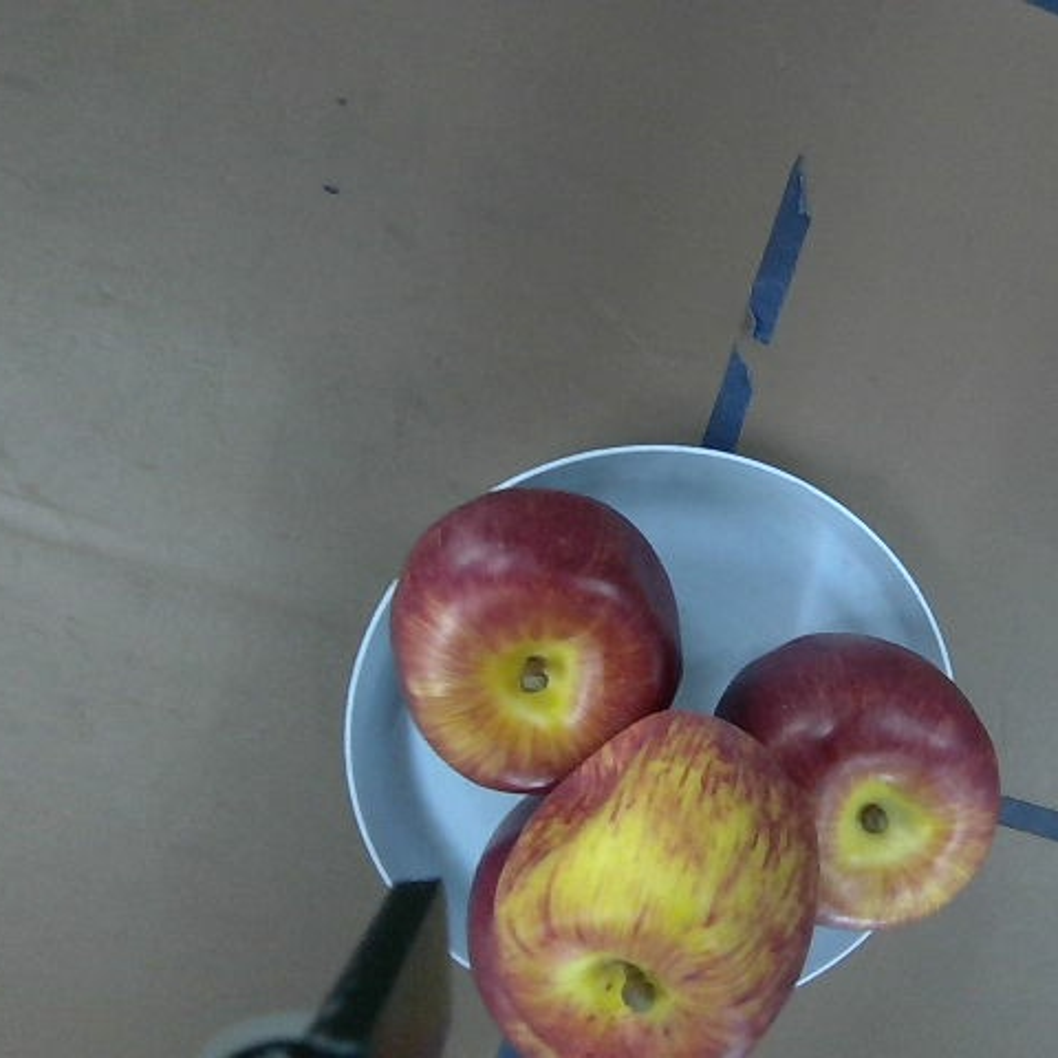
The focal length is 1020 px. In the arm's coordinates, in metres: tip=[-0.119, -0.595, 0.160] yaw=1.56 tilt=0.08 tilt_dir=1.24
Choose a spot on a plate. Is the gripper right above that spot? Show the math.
Plate: at (770, 563)
Going straight down, the gripper lands at: (722, 784)
Gap right in the image: about 0.027 m
Gap up in the image: about 0.028 m
Image right, in the arm's axes = (cos(yaw), sin(yaw)) = (cos(1.56), sin(1.56)) = (0.011, 1.000)
Image up, in the arm's axes = (-sin(yaw), cos(yaw)) = (-1.000, 0.011)
Move = gap right * image right + gap up * image up = 0.027 * (0.011, 1.000) + 0.028 * (-1.000, 0.011) = (-0.028, 0.027) m
Target = tip + move = (-0.119, -0.595) + (-0.028, 0.027) = (-0.147, -0.568) m
Length of the move = sqrt((-0.028)^2 + 0.027^2) = 0.039 m
Lined up (within 0.02 m)? 0.039 >= 0.02, so no
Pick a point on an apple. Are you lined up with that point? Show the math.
Apple: at (534, 616)
Going straight down, the gripper lands at: (722, 784)
Gap right in the image: about -0.039 m
Gap up in the image: about 0.028 m
Image right, in the arm's axes = (cos(yaw), sin(yaw)) = (cos(1.56), sin(1.56)) = (0.011, 1.000)
Image up, in the arm's axes = (-sin(yaw), cos(yaw)) = (-1.000, 0.011)
Move = gap right * image right + gap up * image up = -0.039 * (0.011, 1.000) + 0.028 * (-1.000, 0.011) = (-0.028, -0.039) m
Target = tip + move = (-0.119, -0.595) + (-0.028, -0.039) = (-0.147, -0.634) m
Length of the move = sqrt((-0.028)^2 + (-0.039)^2) = 0.048 m
Lined up (within 0.02 m)? 0.048 >= 0.02, so no
